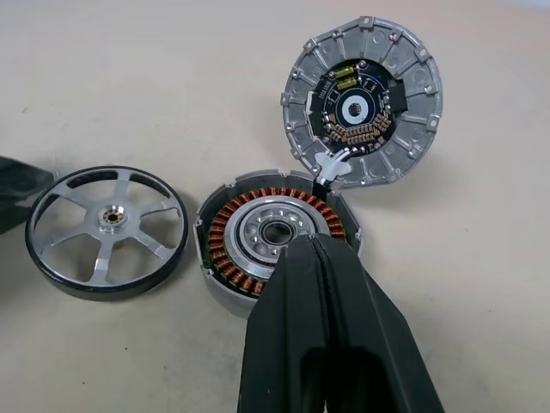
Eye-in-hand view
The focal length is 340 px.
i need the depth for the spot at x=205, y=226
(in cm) Depth: 18.9 centimeters.
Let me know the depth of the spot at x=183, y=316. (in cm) It's roughly 17.8 centimeters from the lens.
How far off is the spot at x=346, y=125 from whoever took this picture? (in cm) 19.5 centimeters, roughly.
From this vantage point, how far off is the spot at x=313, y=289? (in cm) 6.8 centimeters from the camera.
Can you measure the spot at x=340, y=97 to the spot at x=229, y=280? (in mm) My estimate is 119 millimeters.
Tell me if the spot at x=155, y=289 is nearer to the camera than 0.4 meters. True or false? True
